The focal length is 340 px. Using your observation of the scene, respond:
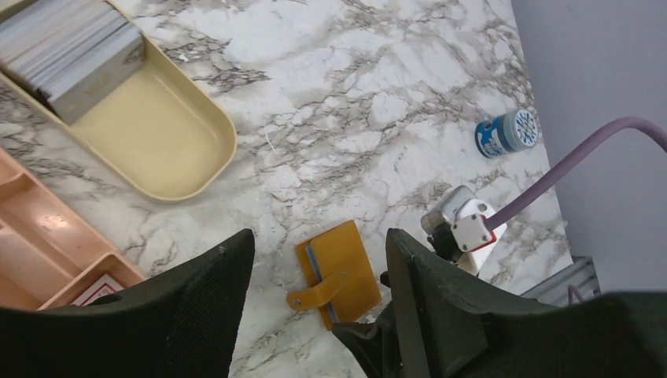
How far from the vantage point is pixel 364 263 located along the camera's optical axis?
0.402m

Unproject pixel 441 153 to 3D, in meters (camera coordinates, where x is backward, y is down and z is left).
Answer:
(-0.518, -0.061, -0.159)

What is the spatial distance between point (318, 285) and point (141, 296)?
11.45 inches

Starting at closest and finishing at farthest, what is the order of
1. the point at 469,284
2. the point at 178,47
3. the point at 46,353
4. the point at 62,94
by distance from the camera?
the point at 46,353, the point at 469,284, the point at 62,94, the point at 178,47

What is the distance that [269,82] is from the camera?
15.30 inches

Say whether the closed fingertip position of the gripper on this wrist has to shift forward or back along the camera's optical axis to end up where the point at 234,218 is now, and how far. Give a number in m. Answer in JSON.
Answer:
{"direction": "forward", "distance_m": 0.200}

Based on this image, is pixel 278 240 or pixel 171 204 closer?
pixel 171 204

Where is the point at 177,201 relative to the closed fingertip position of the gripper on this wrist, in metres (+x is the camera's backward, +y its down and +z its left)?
(-0.170, -0.010, 0.142)

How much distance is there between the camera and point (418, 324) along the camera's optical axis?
9.7 centimetres

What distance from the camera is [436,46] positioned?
21.42 inches

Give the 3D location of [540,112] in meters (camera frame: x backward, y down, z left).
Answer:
(-0.704, -0.169, -0.425)

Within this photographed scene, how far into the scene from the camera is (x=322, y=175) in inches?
16.07

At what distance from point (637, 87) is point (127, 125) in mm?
757

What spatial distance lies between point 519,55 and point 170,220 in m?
0.691

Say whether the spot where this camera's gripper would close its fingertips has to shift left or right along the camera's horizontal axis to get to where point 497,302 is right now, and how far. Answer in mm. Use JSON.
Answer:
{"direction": "right", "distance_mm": 41}

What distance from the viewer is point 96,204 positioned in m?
0.291

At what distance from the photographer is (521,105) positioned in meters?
0.648

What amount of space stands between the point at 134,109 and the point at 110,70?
0.046m

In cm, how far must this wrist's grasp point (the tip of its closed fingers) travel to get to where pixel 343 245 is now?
24.1

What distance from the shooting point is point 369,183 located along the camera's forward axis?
1.448ft

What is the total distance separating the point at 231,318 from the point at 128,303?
0.051 m

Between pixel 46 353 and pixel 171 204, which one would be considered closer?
pixel 46 353

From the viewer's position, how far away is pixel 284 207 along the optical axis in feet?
1.242

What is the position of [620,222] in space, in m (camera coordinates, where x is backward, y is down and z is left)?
(-0.631, 0.054, -0.532)

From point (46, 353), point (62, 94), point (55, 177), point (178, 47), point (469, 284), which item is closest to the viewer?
point (46, 353)

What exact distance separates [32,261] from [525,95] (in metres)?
0.761
